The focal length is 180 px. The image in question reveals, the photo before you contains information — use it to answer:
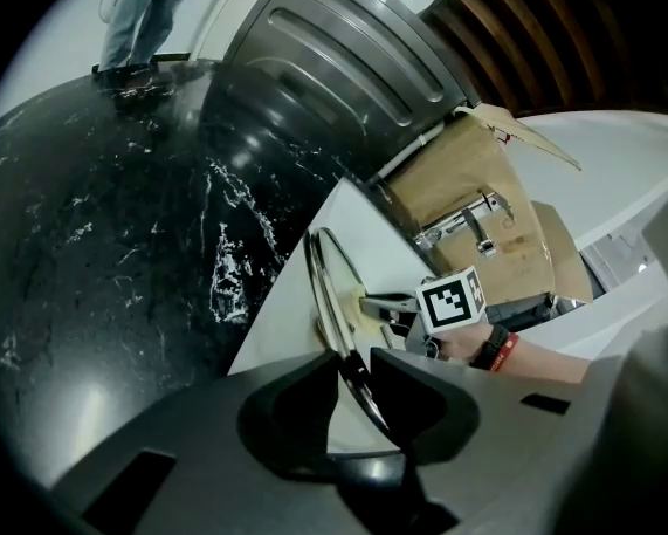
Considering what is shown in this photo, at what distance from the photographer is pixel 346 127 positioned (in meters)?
0.36

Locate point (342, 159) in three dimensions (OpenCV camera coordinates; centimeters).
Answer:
(1.0, -16.1, 24.0)

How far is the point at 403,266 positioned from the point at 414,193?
182mm

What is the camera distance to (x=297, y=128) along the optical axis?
19.9 centimetres

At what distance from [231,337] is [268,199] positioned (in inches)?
3.57

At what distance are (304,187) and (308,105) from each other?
1.192ft

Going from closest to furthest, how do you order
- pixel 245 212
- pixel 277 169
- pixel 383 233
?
pixel 245 212, pixel 277 169, pixel 383 233

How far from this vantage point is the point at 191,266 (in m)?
0.07

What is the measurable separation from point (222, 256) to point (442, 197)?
0.41m

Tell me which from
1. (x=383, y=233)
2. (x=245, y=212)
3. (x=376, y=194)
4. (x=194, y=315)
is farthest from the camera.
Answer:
(x=383, y=233)

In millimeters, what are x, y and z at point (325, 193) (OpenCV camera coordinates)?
(-9, -74, 169)

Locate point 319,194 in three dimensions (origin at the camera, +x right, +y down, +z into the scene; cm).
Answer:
(-1.4, -6.9, 16.0)

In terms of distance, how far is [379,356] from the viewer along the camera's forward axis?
0.09m

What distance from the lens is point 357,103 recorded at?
0.31m

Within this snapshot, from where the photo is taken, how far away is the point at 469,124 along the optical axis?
10.04 inches

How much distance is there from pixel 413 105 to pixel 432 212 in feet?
0.85

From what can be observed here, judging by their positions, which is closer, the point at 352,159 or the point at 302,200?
the point at 302,200

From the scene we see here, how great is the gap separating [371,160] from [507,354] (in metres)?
0.50

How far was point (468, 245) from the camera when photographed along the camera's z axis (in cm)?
37.0

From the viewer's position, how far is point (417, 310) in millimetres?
216

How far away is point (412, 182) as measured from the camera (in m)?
0.39

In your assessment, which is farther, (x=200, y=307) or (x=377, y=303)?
(x=377, y=303)

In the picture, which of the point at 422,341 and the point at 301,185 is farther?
the point at 422,341
